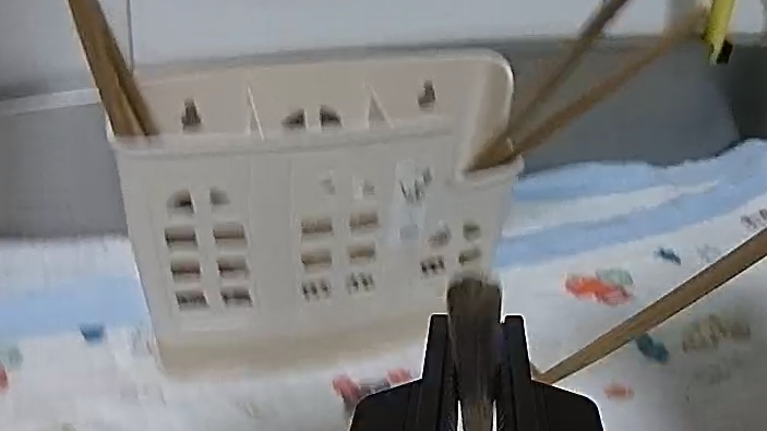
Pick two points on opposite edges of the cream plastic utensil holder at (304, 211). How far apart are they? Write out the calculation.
Actual size ≈ 15.0 cm
Edge pixels: (308, 62), (331, 355)
Apparent size = √((331 - 308)² + (355 - 62)²) = 294 px
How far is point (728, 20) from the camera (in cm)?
54.0
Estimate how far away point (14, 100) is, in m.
0.302
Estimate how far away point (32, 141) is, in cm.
31.3
